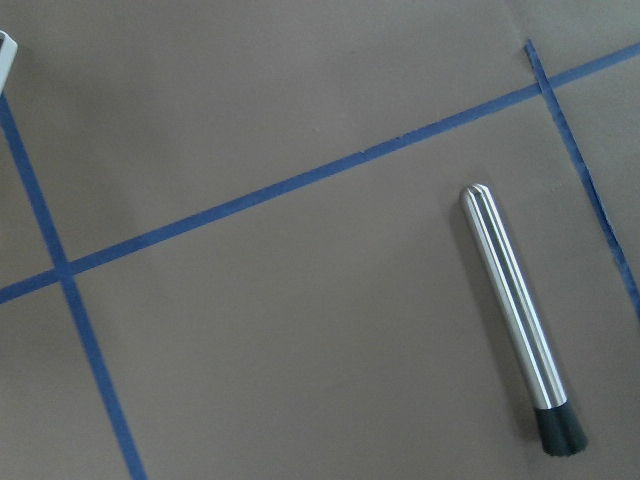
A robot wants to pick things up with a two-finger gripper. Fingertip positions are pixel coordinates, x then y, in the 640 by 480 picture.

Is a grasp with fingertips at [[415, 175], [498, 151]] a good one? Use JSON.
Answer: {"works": false, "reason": "misses"}

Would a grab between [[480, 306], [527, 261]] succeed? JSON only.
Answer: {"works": true}

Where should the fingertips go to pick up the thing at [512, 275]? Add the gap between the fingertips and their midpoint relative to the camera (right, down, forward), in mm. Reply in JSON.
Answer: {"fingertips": [[489, 330], [543, 306]], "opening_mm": 49, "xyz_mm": [153, 59, 362]}

